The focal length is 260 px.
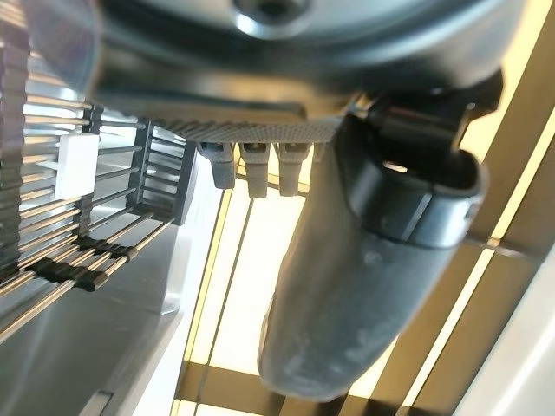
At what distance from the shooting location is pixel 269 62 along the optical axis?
4.5 cm

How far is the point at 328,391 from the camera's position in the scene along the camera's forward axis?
0.07 metres

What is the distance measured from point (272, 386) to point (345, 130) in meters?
0.07

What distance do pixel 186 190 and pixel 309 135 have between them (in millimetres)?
392

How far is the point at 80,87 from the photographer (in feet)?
0.18

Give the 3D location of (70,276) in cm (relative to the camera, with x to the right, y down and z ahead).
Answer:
(-20.3, 5.3, 24.5)

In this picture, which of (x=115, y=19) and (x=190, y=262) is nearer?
(x=115, y=19)

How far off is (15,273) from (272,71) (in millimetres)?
301

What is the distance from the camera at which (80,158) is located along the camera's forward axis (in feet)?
0.87

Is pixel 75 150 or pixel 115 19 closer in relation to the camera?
pixel 115 19

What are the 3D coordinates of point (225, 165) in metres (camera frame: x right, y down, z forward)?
(-0.033, -0.028, 0.138)

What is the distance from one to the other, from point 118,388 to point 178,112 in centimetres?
44.0

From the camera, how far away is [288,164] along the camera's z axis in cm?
13.6

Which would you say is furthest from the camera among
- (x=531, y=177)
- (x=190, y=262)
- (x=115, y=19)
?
(x=531, y=177)

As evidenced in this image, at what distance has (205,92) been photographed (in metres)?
0.05

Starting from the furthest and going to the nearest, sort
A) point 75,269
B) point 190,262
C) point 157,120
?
point 190,262
point 75,269
point 157,120

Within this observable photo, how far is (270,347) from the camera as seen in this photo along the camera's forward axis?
0.07 m

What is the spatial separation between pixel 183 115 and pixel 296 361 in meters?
0.07

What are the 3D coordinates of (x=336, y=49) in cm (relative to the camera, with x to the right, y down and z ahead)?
(0.8, -2.7, 4.2)

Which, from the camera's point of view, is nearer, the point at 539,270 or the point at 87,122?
the point at 87,122

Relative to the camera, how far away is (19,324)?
19.1 centimetres

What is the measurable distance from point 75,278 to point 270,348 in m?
0.26

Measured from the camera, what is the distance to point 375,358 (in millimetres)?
64
